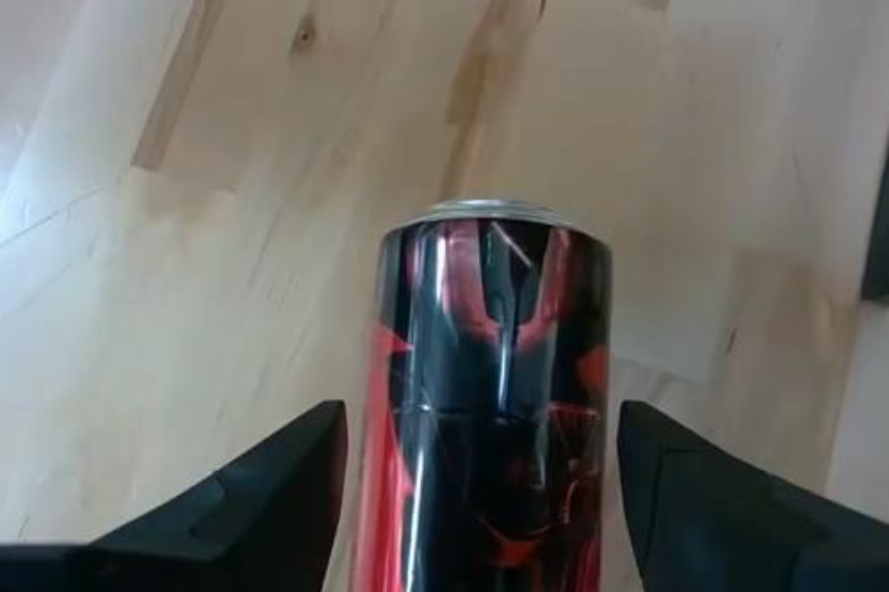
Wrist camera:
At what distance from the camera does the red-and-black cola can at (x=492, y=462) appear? It's about 10.6 cm away.
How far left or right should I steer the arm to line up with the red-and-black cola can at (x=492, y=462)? Approximately 0.3 cm right.
